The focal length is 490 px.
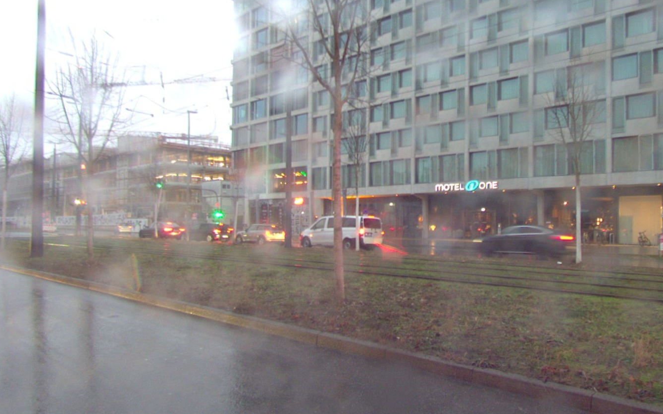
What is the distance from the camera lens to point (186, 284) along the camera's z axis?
10.4 metres

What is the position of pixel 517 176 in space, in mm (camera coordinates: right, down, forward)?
(14853, -2329, 38173)

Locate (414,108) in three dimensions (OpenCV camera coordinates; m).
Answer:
(7.86, -9.04, 45.86)

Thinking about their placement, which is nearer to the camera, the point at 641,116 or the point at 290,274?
the point at 290,274

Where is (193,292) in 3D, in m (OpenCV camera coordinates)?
(-2.49, 1.52, 9.28)

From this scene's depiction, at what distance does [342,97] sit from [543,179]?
3291cm

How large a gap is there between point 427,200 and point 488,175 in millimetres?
7997

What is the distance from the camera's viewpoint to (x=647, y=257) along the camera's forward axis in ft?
85.4

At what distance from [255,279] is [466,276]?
4824 millimetres

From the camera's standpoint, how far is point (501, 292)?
28.2 ft

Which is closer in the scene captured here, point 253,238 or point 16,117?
point 16,117

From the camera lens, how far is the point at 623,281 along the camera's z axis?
407 inches

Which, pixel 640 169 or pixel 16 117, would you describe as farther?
pixel 640 169

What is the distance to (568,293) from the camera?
27.2ft

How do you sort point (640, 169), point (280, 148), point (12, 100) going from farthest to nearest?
point (280, 148) → point (640, 169) → point (12, 100)

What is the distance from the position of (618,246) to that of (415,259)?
23.8 meters

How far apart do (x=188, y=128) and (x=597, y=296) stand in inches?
1204

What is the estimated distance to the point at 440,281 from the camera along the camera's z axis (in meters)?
10.4

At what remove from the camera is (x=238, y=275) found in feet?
40.1

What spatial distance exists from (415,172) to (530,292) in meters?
38.0

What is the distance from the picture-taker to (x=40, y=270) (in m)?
14.1

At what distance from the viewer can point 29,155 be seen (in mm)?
22719

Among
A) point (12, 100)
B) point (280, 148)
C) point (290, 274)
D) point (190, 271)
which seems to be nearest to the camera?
point (290, 274)
